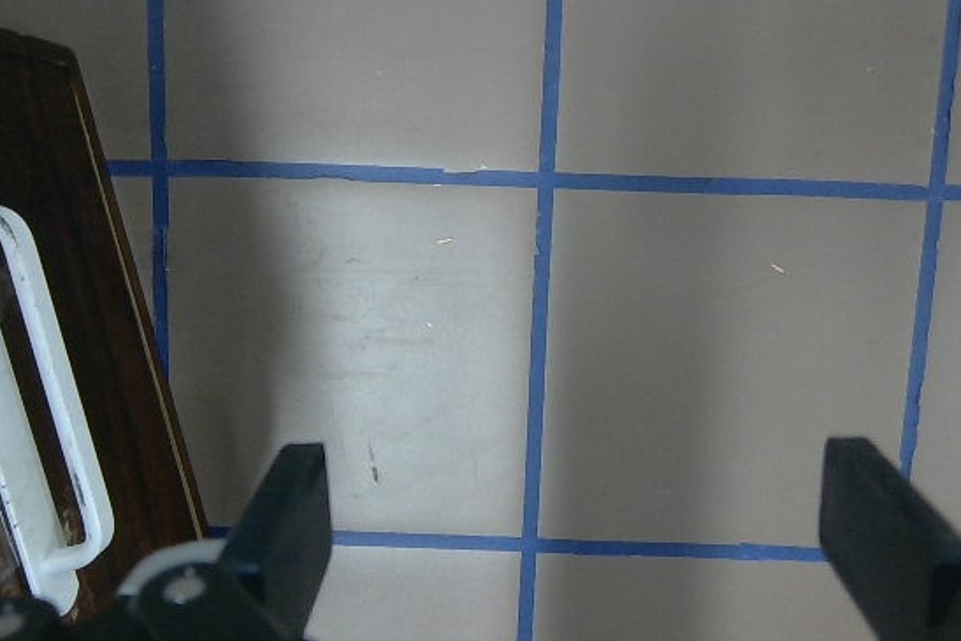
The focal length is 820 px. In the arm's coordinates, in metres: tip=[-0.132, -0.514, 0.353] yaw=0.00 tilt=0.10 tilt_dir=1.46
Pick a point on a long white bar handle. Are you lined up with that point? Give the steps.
Long white bar handle: pixel (50, 562)
Going straight down, the gripper lands at: (540, 266)
Error right in the image ≈ -0.218 m
Error up in the image ≈ -0.110 m
Image right, in the arm's axes = (cos(yaw), sin(yaw)) = (cos(0.00), sin(0.00)) = (1.000, 0.000)
Image up, in the arm's axes = (-sin(yaw), cos(yaw)) = (0.000, 1.000)
Move = error right × image right + error up × image up = -0.218 × (1.000, 0.000) + (-0.110) × (0.000, 1.000) = (-0.218, -0.110) m
Goal = tip + move = (-0.132, -0.514) + (-0.218, -0.110) = (-0.350, -0.624) m
Length of the move = √((-0.218)² + (-0.110)²) = 0.244 m
Lined up (within 0.02 m)? 0.244 ≥ 0.02, so no
